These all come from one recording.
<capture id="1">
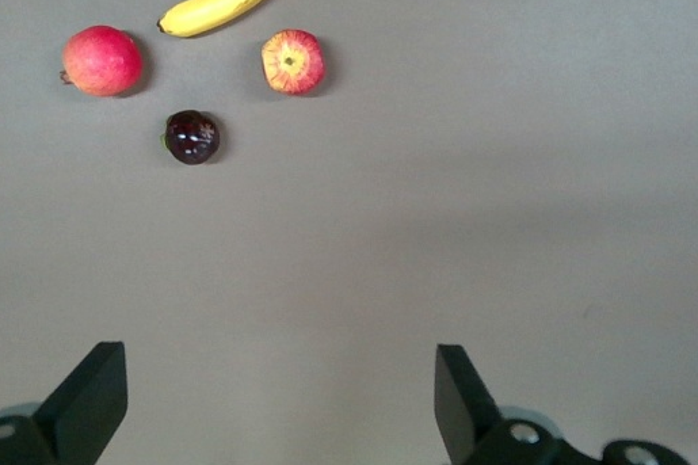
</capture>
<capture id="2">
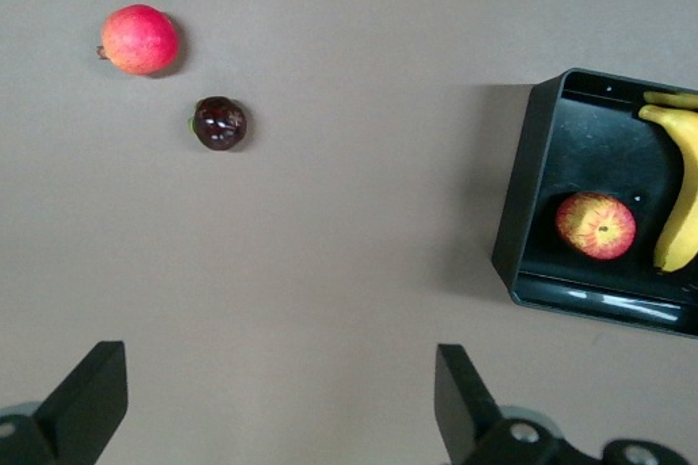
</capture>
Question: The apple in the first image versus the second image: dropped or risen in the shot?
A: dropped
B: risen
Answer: B: risen

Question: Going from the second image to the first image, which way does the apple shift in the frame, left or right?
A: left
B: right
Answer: A: left

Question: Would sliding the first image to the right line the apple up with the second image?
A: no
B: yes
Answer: B: yes

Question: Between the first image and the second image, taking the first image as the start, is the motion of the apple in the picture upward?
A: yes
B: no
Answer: B: no

